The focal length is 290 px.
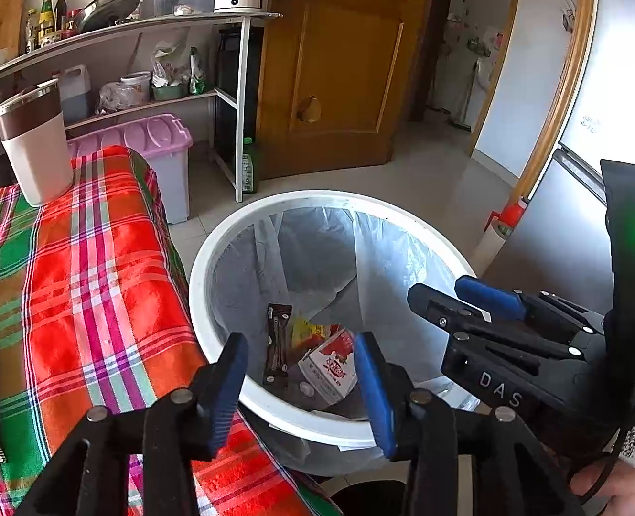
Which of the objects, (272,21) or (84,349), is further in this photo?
(272,21)

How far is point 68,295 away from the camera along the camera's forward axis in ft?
0.52

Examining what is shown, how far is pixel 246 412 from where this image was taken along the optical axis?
5.92 inches

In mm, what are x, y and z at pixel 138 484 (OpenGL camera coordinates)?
(-88, -115, -94)

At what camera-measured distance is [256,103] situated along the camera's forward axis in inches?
40.75

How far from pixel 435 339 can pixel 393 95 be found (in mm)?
1358

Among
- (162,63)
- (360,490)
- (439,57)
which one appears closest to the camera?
(360,490)

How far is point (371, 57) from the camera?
105.8 cm

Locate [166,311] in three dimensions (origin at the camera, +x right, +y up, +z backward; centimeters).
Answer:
(-9.7, -3.4, -16.9)

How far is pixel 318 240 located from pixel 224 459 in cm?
24.2

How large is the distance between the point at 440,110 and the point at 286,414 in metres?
3.24

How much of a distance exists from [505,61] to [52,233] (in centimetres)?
259.1

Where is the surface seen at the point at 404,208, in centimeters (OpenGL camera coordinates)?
(39.9, 22.8, -129.7)

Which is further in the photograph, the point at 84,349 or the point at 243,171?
the point at 243,171

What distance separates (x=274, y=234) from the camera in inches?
11.41

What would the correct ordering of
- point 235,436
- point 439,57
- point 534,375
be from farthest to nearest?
point 439,57 → point 235,436 → point 534,375

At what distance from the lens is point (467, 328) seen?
12.0 cm

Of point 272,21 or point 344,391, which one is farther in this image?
point 272,21

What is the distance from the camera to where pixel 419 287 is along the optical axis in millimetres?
166

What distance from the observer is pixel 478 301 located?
0.18 metres

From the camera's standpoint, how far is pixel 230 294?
0.24m

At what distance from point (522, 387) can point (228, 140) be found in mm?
1243

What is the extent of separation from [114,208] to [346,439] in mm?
276
